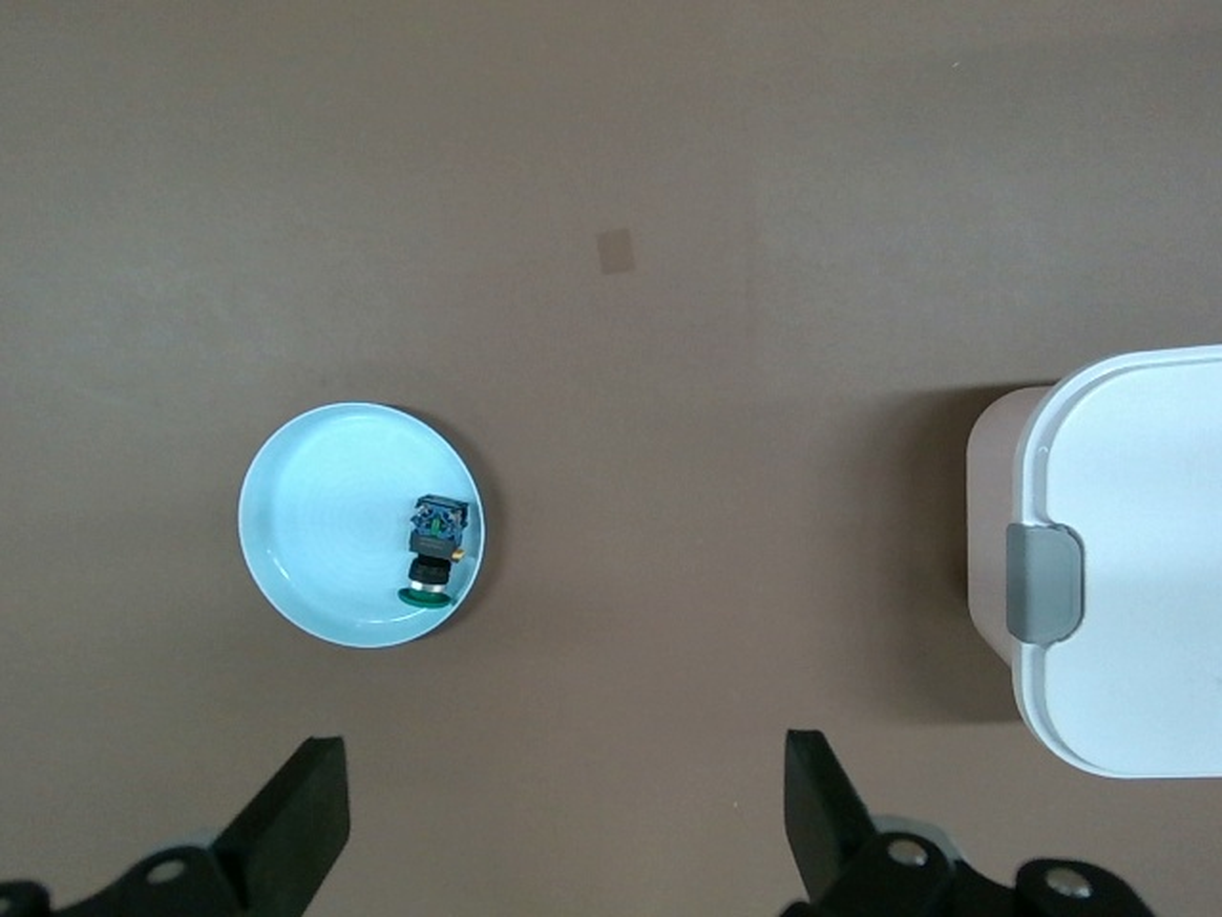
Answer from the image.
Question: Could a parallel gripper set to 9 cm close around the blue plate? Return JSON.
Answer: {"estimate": false}

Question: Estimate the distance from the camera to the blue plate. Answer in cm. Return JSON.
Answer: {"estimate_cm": 56.1}

